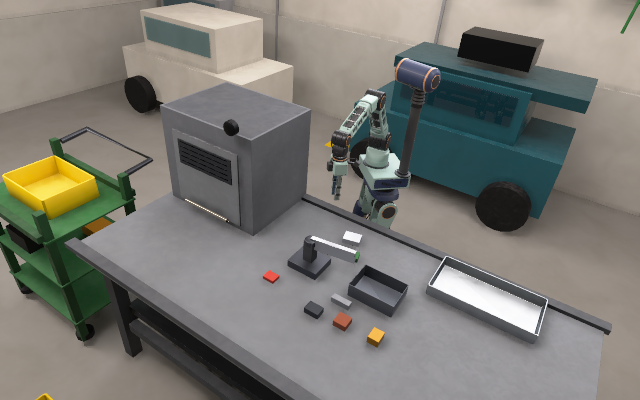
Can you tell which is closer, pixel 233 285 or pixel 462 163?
pixel 233 285

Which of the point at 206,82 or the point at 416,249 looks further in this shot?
the point at 206,82

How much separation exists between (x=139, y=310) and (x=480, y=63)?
132.97 inches

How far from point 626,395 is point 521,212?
1510mm

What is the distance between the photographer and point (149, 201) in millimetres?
3841

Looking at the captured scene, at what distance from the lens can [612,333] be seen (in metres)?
2.952

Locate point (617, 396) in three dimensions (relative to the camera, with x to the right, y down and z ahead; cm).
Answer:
(176.9, 116.8, 255.5)

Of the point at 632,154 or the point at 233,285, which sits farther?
the point at 632,154

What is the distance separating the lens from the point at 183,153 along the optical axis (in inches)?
86.88

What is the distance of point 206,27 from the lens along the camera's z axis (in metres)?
4.388

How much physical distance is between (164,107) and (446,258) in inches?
62.47

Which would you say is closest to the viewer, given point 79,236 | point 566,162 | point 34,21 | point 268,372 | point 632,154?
point 268,372

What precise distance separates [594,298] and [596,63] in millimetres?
2111

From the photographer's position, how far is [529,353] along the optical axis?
173.5 cm

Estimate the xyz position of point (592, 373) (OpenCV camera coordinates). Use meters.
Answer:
(1.064, 0.677, 1.678)

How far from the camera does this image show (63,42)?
5380mm

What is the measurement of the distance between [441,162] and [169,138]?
2580 mm

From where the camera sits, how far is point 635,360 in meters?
2.779

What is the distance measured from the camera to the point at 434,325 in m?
1.820

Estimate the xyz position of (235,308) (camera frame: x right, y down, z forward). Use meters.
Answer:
(-0.358, 0.460, 1.822)

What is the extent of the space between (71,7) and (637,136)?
6.405m

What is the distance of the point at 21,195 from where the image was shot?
2309mm

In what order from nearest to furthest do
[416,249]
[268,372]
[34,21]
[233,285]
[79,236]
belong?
1. [268,372]
2. [233,285]
3. [416,249]
4. [79,236]
5. [34,21]
